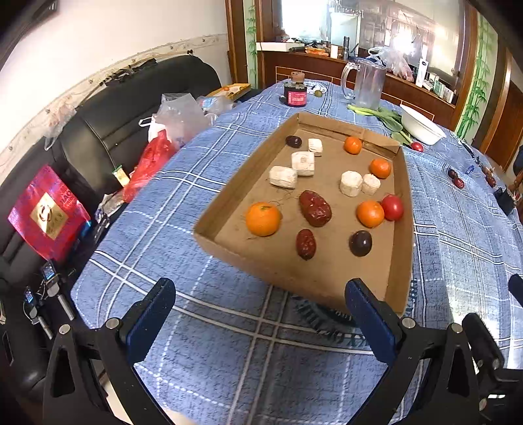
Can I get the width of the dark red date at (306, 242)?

about 0.020 metres

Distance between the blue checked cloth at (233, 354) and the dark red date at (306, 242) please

about 0.123 metres

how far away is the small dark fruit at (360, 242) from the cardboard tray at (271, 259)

about 0.091 metres

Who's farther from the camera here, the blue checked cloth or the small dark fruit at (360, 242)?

the small dark fruit

